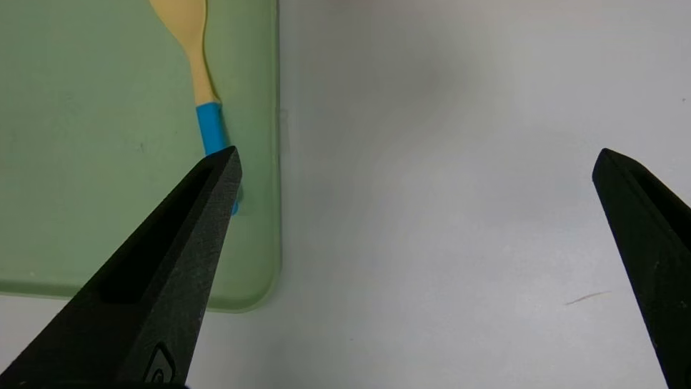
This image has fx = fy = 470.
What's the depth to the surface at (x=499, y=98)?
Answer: 28.5 cm
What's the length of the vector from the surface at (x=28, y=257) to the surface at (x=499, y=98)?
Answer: 37.5 cm
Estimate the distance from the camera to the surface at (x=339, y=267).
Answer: 32.0 cm
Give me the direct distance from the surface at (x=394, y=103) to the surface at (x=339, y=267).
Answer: 11.7 cm
